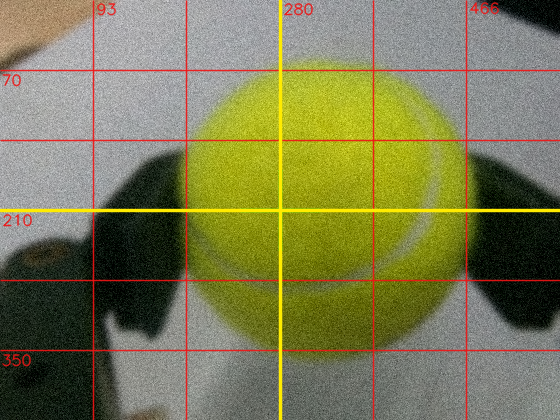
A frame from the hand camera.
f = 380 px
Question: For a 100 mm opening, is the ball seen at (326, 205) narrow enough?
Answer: yes

